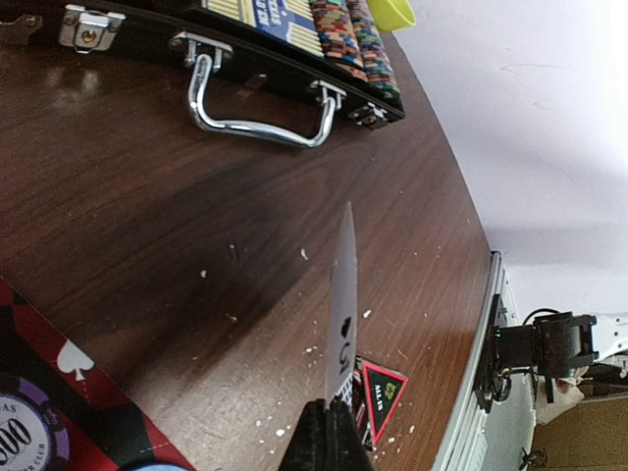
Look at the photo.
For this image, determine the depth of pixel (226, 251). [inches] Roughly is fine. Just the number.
6
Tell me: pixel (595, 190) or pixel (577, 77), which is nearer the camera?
pixel (577, 77)
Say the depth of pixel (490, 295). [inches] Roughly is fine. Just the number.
18
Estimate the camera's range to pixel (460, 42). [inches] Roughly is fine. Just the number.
17
